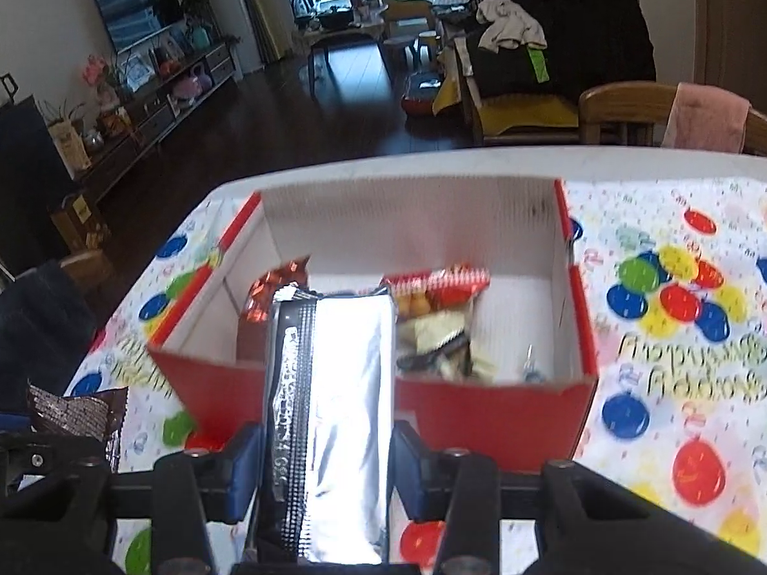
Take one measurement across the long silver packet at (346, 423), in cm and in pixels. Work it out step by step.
Physical span: about 3.7 cm
Edges: (264, 420), (392, 426)
Apparent span = sqrt((392 - 264)^2 + (426 - 420)^2) = 128 px
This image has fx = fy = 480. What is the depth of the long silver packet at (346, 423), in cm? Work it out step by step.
Depth = focal length * physical span / apparent span = 480 * 3.7 / 128 = 13.9 cm
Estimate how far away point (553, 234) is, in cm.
38.6
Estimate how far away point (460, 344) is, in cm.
33.0
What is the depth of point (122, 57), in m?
2.987
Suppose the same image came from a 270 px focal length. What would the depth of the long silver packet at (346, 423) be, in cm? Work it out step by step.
Depth = focal length * physical span / apparent span = 270 * 3.7 / 128 = 7.8 cm
